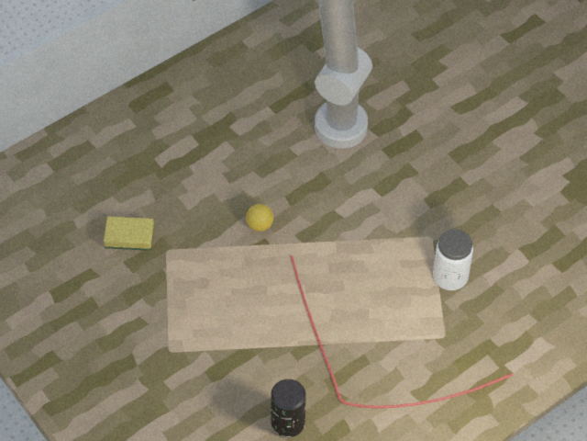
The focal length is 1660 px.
**depth of the ball located at <260, 217>**
Roughly 3.42 m.

**Guess how far the jar located at <452, 259> is from the lens.**
Roughly 3.29 m.

**how far apart the can located at <288, 408> and the ball located at <260, 217>**
Roughly 0.49 m.

